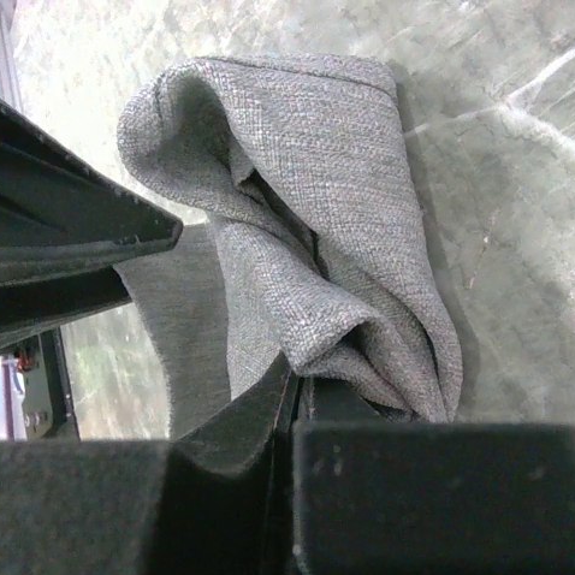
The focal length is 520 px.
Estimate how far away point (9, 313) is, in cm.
15.4
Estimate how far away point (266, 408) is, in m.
0.09
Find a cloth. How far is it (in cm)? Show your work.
Position in the image: (261, 138)
Edge pixels: (289, 57), (289, 361)
Size in the image = 361 - 57 = 304 px
Real size ≈ 7.0 cm
Distance from the camera = focal length · real size / size in the image = 520 · 7.0 / 304 = 12.0 cm
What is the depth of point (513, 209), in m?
0.12
